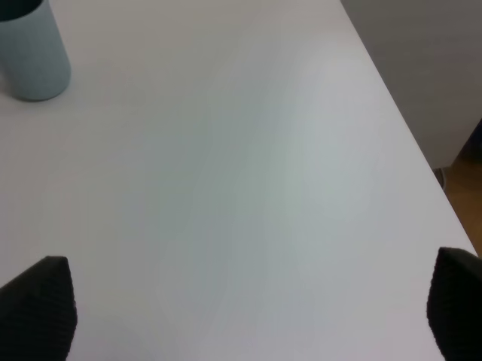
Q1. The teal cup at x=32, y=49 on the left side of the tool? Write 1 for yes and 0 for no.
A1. 1

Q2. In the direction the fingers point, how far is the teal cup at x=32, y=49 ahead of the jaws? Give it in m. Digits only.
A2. 0.334

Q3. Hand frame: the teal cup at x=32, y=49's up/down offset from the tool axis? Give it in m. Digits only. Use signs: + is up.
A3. +0.023

